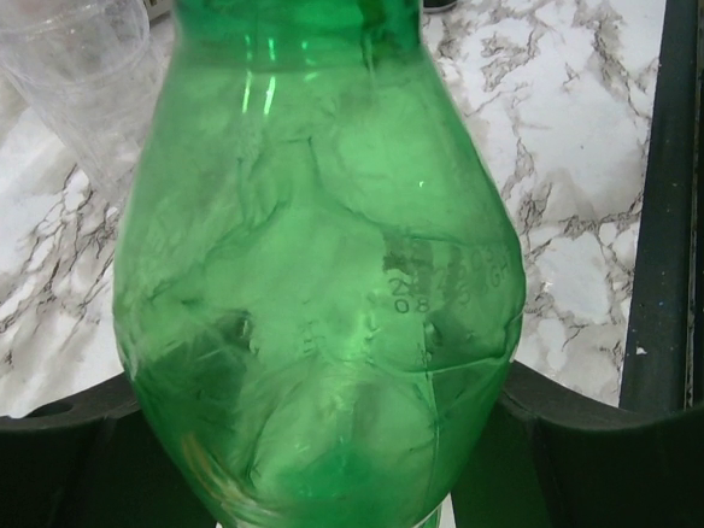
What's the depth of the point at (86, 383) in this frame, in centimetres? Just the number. 23.1
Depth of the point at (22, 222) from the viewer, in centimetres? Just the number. 28.5
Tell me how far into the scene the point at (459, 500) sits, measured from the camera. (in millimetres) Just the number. 107
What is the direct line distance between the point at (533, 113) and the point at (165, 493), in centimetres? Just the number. 32.5
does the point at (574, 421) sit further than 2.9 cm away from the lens yes
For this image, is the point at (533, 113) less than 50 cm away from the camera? yes
